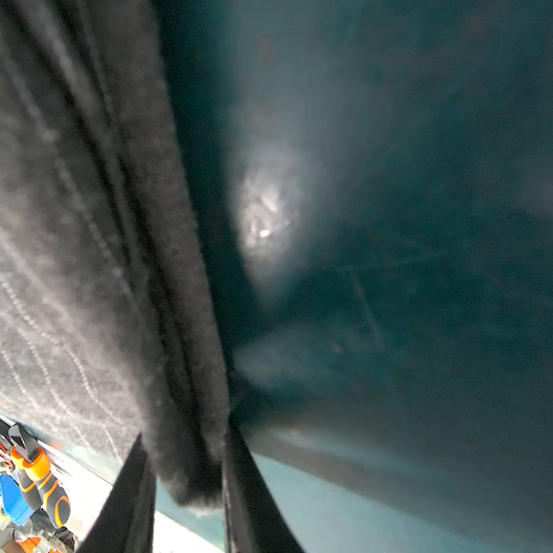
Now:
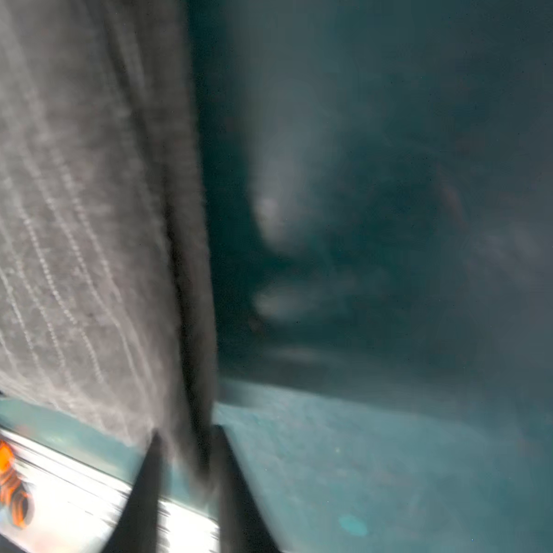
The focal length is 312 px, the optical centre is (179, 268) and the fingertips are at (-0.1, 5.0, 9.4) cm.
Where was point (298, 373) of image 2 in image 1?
[326, 466]
